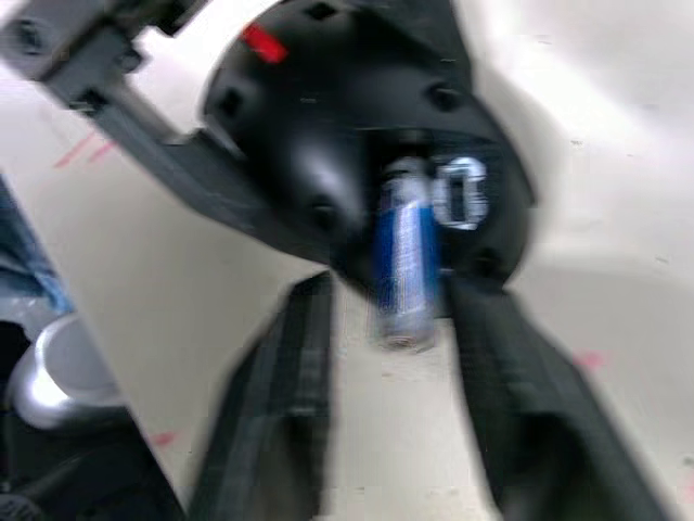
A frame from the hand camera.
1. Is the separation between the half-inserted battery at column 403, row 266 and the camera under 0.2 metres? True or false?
True
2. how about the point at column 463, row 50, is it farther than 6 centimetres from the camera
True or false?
True
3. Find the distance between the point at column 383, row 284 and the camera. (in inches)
3.8 inches
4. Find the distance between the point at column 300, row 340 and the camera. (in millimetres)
72 millimetres
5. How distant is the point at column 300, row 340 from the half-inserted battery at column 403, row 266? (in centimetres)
3.2 centimetres
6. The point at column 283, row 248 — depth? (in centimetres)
11.7 centimetres
